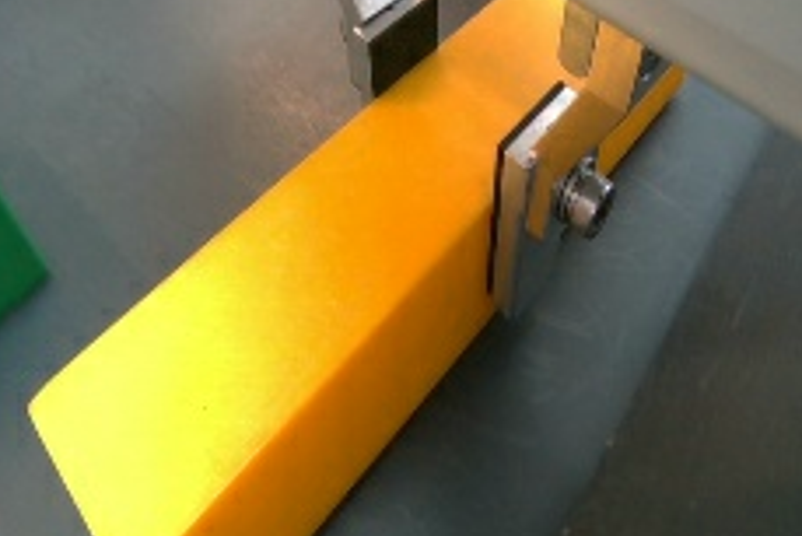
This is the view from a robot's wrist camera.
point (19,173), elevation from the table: 0.0 cm.
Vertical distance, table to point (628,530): 2.0 cm.
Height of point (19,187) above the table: 0.0 cm.
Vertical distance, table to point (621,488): 1.5 cm.
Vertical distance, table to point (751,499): 3.6 cm.
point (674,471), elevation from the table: 2.3 cm.
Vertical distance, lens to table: 12.8 cm.
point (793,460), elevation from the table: 4.0 cm.
